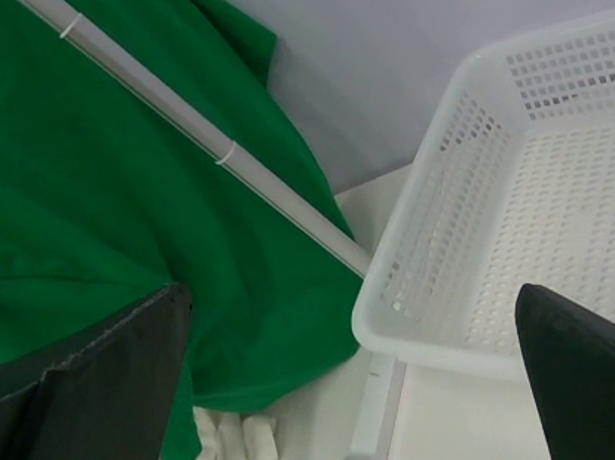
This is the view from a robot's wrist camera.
- remaining TCP advance to the green t-shirt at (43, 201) (inches): 7
- lateral move to align with the green t-shirt (inches): 8 left
